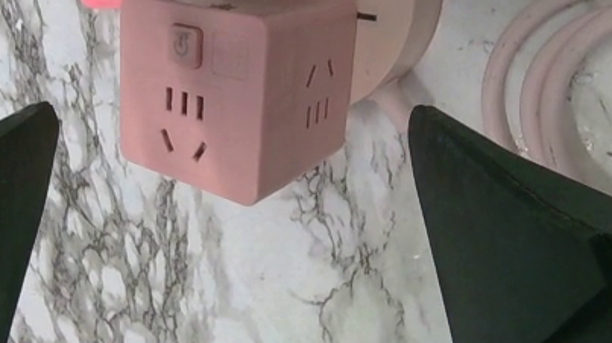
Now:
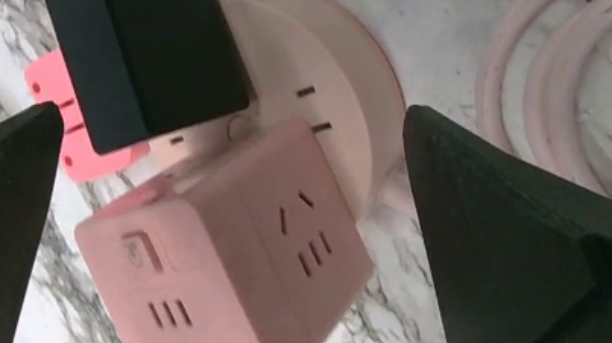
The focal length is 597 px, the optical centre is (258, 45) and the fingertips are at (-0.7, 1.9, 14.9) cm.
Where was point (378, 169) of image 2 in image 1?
[391, 73]
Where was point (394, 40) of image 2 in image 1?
out of view
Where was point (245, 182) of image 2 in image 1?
[303, 30]
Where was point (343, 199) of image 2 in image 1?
[350, 83]
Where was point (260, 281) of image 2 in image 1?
[279, 113]
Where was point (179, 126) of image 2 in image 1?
out of view
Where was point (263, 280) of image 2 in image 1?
[282, 113]
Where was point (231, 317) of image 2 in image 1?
[245, 130]
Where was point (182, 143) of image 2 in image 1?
out of view
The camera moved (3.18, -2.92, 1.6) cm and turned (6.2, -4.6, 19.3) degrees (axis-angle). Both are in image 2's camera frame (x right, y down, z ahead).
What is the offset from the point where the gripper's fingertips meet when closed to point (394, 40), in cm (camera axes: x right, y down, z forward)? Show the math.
Match in image 1: out of view, so can't triangulate
Depth by eye ≈ 20.4 cm
Right of the camera = (x − centre x) × depth ÷ focal length = (394 − 258) × 20.4 ÷ 597 = 4.6 cm
Down from the camera = (y − centre y) × depth ÷ focal length = (40 − 45) × 20.4 ÷ 597 = -0.2 cm
Offset = (right, down, depth) − fingertips = (4.6, -0.2, 20.4) − (-0.7, 1.9, 14.9) = (5.3, -2.1, 5.5) cm
Between the fingers? no
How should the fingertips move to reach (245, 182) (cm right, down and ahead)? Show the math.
Match in image 1: (303, 30)
Lens distortion: small
With the camera's turn undone = (303, 30) rotated by (-6.2, 4.6, -19.3) degrees = (354, 71)
Disparity in y = 71 − 182 = -111 px
Pixels from centre = 71 − 45 = 26 px
Depth = (focal length × move down − pixels from centre × move ahead) ÷ disparity = (597 × (-2.92) − 26 × 1.6) ÷ (-111) = (-1743.24 − 41.6) ÷ (-111) = -1784.84 ÷ (-111) = 16.1 cm
Right of the camera = (x − centre x) × depth ÷ focal length = (245 − 258) × 16.1 ÷ 597 = -0.4 cm
Down from the camera = (y − centre y) × depth ÷ focal length = (182 − 45) × 16.1 ÷ 597 = 3.7 cm
Offset = (right, down, depth) − fingertips = (-0.4, 3.7, 16.1) − (-0.7, 1.9, 14.9) = (0.3, 1.8, 1.2) cm
Between the fingers? no
